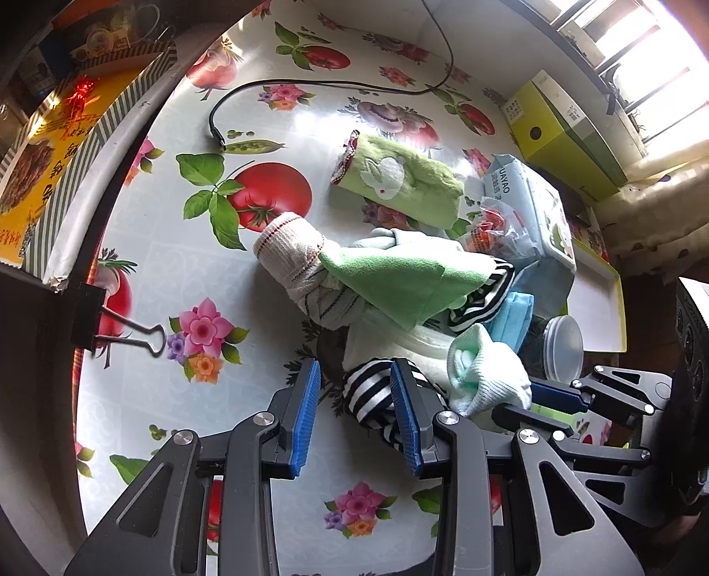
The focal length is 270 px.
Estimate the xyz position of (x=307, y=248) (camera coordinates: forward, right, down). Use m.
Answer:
(0.155, -0.026, -0.028)

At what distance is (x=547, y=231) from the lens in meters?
0.20

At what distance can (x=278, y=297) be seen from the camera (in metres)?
0.19

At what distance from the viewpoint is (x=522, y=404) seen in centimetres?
13.4

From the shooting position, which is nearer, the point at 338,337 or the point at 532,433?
the point at 532,433

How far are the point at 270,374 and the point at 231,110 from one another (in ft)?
0.81

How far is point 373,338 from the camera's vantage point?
18.2 centimetres

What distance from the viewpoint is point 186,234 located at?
174 millimetres

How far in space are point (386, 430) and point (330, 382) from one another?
0.05 m

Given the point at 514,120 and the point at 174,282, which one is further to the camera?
the point at 514,120

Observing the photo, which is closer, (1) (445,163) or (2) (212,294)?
(2) (212,294)

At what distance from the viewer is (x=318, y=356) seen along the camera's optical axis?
188mm

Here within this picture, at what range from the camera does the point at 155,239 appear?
0.17 metres

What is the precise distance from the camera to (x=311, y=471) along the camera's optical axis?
6.60 inches

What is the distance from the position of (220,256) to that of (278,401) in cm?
13.2

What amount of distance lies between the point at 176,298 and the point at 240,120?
176 mm

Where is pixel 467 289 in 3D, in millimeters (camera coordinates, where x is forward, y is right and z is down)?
(154, 69, -5)

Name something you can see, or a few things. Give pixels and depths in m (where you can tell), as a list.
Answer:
- pale rolled sock [288,248]: 0.156 m
- table [146,284]: 0.158 m
- black clip [95,319]
